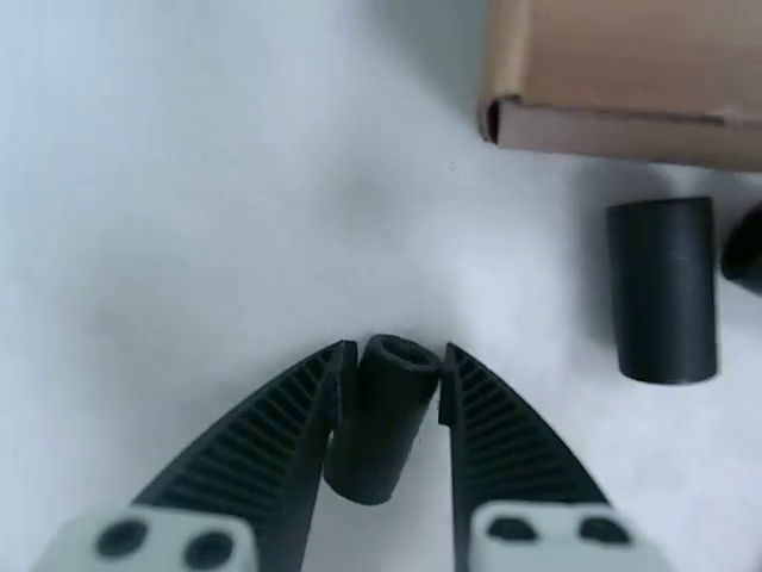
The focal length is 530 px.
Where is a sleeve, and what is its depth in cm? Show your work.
Pixel: (379, 424)
Endpoints: (351, 500), (410, 341)
Size in the image = √((410 − 351)² + (500 − 341)²) = 170 px
True size ≈ 4.5 cm
Depth = focal length × true size ÷ size in the image = 530 × 4.5 ÷ 170 = 14.0 cm
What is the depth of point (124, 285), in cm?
14.2
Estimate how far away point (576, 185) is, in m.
0.119
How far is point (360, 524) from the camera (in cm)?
14.6
